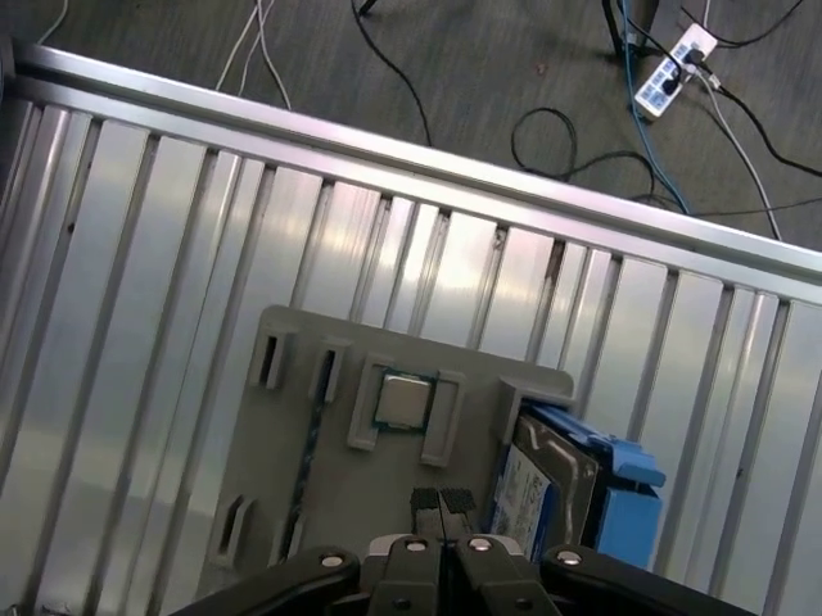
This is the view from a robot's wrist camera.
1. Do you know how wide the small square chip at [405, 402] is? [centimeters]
About 3.1 centimeters.
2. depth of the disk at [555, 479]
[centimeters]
About 21.5 centimeters.
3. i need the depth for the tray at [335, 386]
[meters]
About 0.307 meters.
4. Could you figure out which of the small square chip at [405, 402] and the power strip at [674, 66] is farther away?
The power strip.
